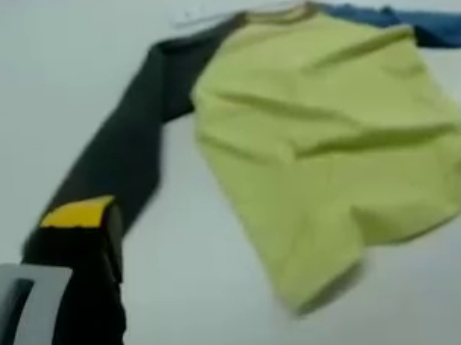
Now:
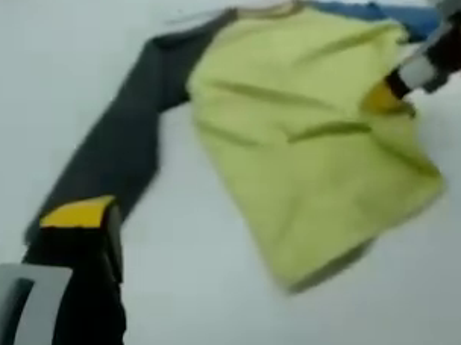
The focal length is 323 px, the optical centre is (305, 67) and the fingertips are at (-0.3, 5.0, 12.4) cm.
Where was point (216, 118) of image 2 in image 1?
[221, 130]
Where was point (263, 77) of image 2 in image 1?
[271, 87]
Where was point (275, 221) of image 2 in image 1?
[280, 240]
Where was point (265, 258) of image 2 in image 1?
[270, 275]
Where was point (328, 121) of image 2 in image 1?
[338, 134]
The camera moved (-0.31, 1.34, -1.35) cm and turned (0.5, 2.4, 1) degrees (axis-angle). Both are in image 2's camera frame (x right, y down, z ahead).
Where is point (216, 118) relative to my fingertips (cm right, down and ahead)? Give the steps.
Same point in image 1: (221, 130)
Lens distortion: small
With the camera's turn undone = (221, 130) rotated by (-0.5, -2.4, -1) degrees = (207, 135)
Shift in y = 135 - 118 = 17 px
Pixels from centre = 135 - 67 = 68 px
Depth = (focal length * move down - pixels from centre * move ahead) / shift = (323 * 1.34 - 68 * (-1.35)) / 17 = (432.82 - (-91.8)) / 17 = 524.62 / 17 = 30.9 cm
Right of the camera ≈ -8.8 cm
Down from the camera ≈ 5.1 cm
From the fingertips = (right, down, depth) - fingertips = (-8.8, 5.1, 30.9) - (-0.3, 5.0, 12.4) = (-8.5, 0.1, 18.5) cm
Between the fingers? no
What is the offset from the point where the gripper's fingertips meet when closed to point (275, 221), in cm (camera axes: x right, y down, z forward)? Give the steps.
Same point in image 1: (280, 240)
Lens distortion: too large to triangulate
Estimated depth ≈ 23.2 cm
Right of the camera ≈ -2.4 cm
Down from the camera ≈ 12.1 cm
From the fingertips = (right, down, depth) - fingertips = (-2.4, 12.1, 23.2) - (-0.3, 5.0, 12.4) = (-2.1, 7.1, 10.8) cm
Between the fingers? no
